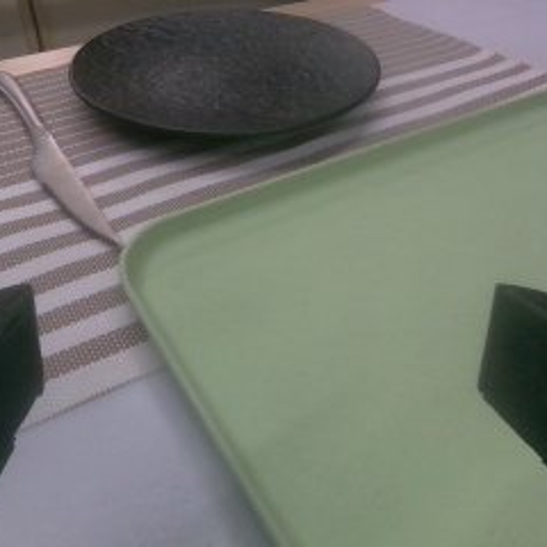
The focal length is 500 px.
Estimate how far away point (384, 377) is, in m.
0.182
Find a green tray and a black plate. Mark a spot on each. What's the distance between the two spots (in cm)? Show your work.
Green tray: at (311, 286), depth ≈ 21.4 cm
Black plate: at (231, 74), depth ≈ 35.3 cm
Offset in the image plane ≈ 15.1 cm
Depth offset = 35.3 − 21.4 = 13.9 cm
Distance = √(offset in the image plane² + depth offset²) = √(15.1² + 13.9²) = 20.5 cm
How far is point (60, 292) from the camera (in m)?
0.213
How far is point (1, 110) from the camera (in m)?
0.334
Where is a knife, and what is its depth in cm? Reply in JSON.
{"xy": [53, 169], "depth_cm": 27.7}
